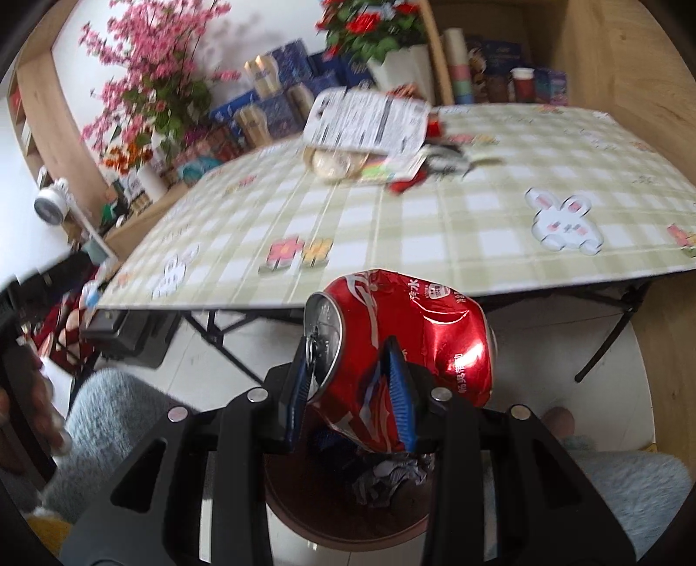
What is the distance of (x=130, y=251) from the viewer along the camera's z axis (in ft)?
3.908

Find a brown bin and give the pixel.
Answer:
[348,527]

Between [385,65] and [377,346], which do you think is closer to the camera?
[377,346]

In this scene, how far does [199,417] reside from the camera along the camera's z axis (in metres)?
0.062

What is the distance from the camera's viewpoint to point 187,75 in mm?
694

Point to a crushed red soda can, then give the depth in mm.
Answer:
(418, 331), 118 mm

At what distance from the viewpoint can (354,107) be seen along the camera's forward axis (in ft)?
1.071

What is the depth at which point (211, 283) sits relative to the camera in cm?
27.3

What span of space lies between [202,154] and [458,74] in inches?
32.10

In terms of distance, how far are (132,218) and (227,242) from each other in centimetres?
132.1

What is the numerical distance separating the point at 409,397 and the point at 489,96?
0.811m

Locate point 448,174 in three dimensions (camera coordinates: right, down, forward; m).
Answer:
(0.117, -0.123, 0.282)

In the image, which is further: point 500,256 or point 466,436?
point 500,256

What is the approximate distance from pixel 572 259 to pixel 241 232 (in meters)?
0.368

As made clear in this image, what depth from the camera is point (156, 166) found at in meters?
1.055

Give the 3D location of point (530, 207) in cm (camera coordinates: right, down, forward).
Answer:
(17.3, -6.9, 20.6)

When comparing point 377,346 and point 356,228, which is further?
point 356,228

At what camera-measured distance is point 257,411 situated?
0.067m

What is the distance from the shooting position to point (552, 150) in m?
0.269
